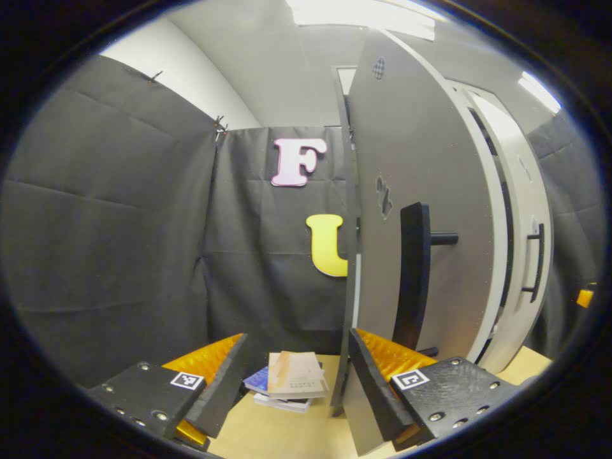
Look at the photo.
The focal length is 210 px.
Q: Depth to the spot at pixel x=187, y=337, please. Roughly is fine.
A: I'd say 74 cm.
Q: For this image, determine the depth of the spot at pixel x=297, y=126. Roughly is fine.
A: I'd estimate 119 cm.
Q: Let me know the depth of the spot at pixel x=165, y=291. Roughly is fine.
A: About 70 cm from the camera.
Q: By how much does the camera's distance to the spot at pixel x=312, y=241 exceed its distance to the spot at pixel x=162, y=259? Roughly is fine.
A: Around 30 cm, I think.
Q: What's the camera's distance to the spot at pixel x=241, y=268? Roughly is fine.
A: Estimated at 100 cm.
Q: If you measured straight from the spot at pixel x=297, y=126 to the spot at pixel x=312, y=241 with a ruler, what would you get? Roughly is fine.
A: Straight line: 86 cm.
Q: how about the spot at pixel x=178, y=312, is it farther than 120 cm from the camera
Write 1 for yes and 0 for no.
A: 0
